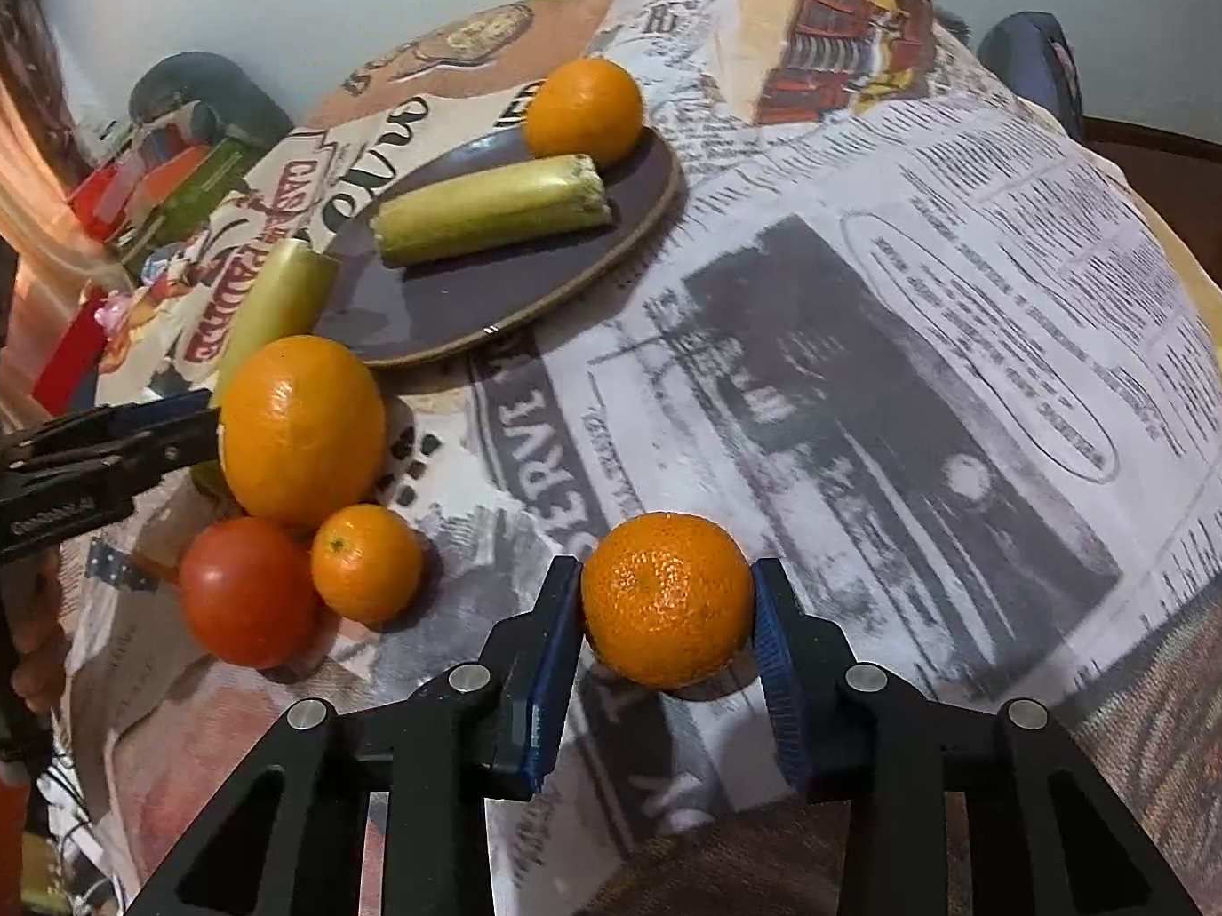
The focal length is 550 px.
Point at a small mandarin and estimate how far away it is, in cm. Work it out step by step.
Position in the image: (666, 598)
Edges: (581, 602), (754, 602)
Apparent size = 754 − 581 = 173 px
Physical size ≈ 3.4 cm
Distance from the camera = focal length × physical size / apparent size = 550 × 3.4 / 173 = 10.8 cm
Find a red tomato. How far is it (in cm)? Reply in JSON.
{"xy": [247, 593], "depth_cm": 11.8}
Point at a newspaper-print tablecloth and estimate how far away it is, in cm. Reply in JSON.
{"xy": [945, 281], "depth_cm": 16.9}
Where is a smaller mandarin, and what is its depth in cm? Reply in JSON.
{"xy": [367, 562], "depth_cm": 12.9}
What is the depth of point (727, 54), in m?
0.29
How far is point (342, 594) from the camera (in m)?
0.13
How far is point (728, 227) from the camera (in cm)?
20.4
